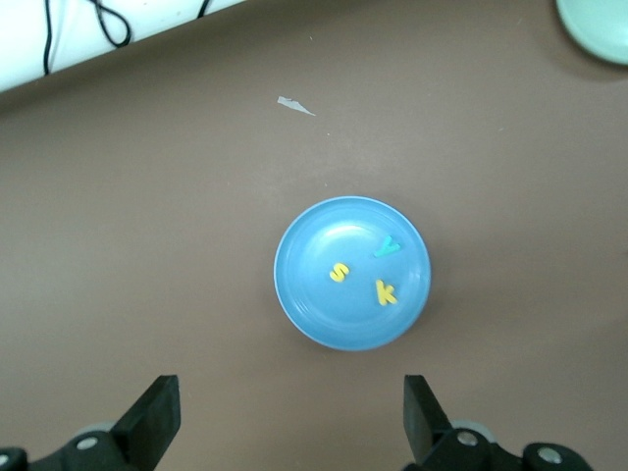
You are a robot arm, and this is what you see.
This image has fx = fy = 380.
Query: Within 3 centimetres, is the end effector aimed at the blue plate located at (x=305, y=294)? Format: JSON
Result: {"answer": false}
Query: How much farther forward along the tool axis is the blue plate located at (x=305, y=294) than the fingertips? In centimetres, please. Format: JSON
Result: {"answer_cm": 34}
